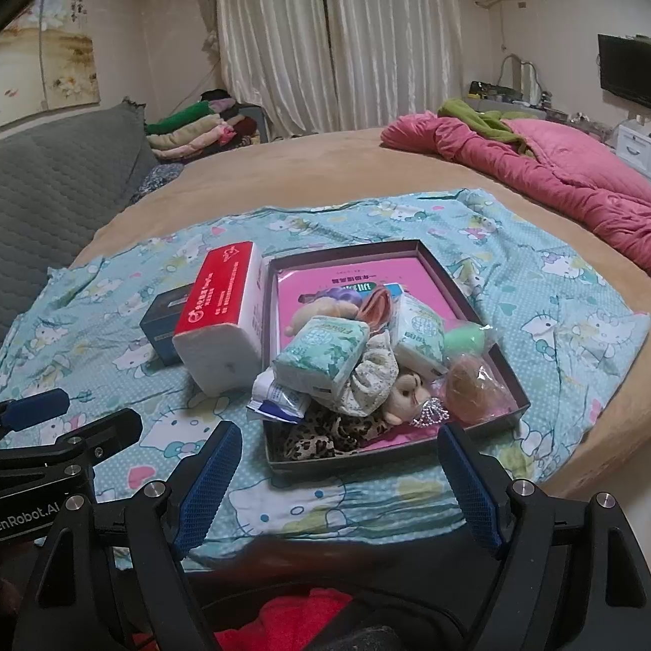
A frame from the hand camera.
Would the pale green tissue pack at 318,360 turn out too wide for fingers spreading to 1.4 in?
yes
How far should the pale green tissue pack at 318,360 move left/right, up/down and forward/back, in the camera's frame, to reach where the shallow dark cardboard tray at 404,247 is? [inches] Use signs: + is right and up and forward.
4.3, 6.1, 8.9
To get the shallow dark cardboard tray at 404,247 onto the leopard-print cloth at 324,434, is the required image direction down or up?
down
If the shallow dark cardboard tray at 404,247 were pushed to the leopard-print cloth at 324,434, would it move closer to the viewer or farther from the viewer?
closer
